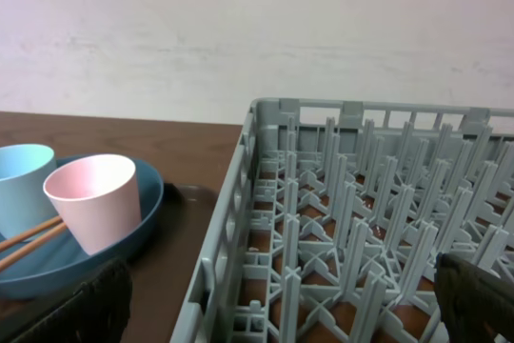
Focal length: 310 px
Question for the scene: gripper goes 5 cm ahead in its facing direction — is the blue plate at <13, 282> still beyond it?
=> yep
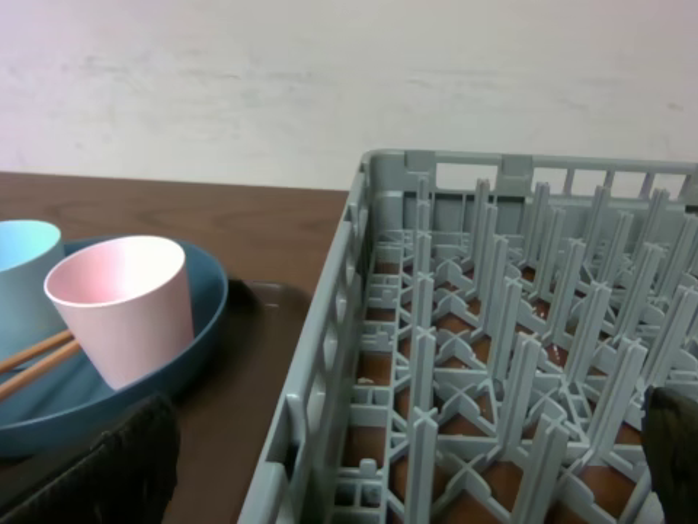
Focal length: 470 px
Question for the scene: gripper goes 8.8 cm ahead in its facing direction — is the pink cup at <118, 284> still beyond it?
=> yep
